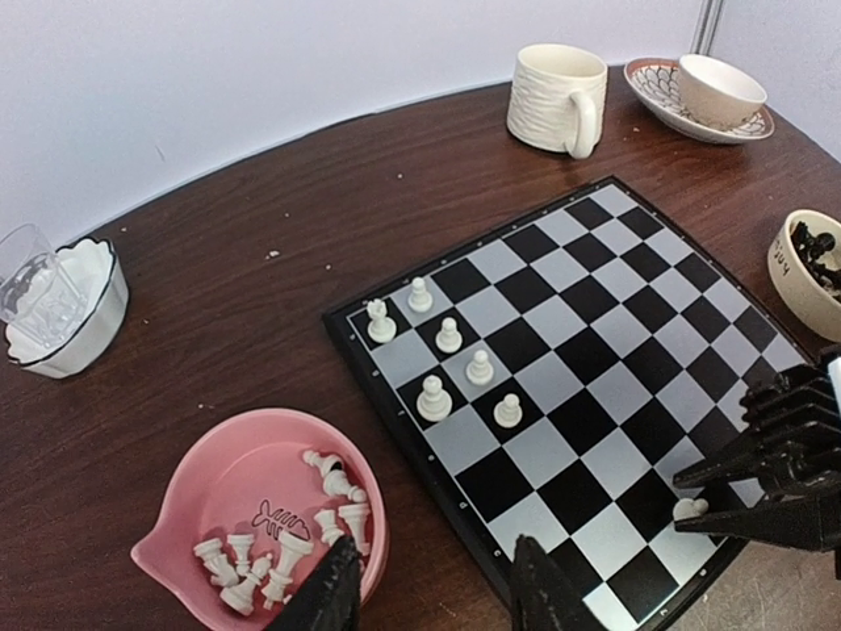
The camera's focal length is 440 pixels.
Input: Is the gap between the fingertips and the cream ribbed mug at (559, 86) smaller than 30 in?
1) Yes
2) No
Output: 1)
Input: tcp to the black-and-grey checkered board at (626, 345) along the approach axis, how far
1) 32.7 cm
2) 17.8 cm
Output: 2)
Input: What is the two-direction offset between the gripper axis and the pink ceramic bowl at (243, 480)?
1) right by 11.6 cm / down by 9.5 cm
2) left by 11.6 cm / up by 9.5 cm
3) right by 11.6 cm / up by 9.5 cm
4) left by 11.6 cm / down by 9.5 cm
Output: 4)
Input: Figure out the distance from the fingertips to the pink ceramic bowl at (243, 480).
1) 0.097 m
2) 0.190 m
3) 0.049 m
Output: 2)
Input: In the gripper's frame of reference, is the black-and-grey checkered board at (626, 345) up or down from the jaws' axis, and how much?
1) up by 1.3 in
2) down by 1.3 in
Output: 2)
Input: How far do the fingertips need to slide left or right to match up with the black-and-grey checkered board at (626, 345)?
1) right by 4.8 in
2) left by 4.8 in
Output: 1)
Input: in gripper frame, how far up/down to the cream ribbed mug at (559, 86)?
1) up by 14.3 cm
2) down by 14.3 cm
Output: 1)
